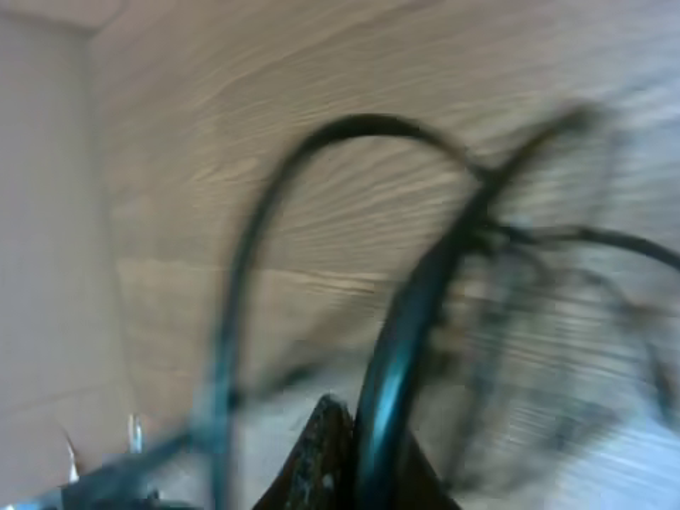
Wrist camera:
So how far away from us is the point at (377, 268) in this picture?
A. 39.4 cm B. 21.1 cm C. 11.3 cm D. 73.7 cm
A. 39.4 cm
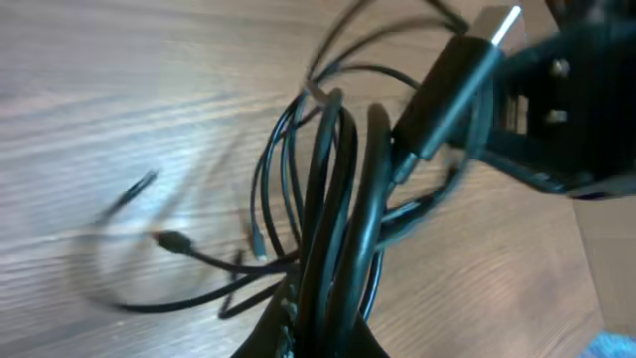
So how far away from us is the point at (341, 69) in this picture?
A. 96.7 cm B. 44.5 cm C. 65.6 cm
B. 44.5 cm
